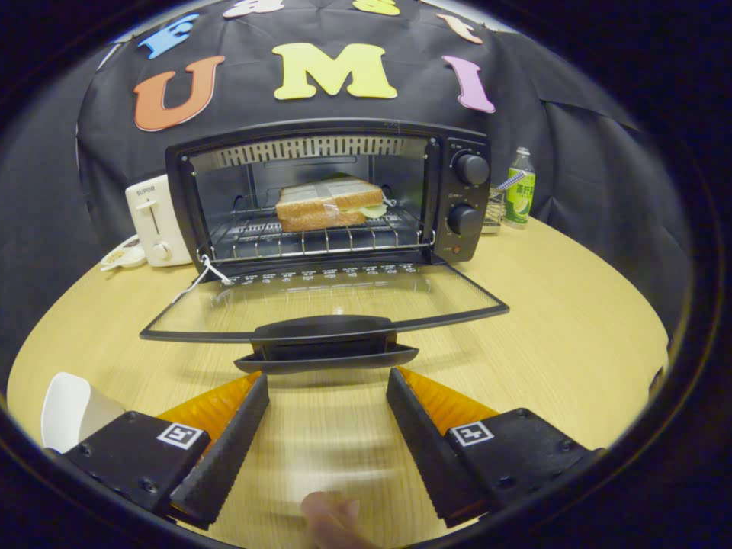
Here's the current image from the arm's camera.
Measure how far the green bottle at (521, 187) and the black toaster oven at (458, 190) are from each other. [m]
0.289 m
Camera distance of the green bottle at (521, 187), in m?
0.386 m
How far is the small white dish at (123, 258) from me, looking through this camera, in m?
0.296 m
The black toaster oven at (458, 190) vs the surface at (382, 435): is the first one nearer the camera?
No
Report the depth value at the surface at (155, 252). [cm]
26.2 cm
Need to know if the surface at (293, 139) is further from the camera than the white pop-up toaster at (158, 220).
No
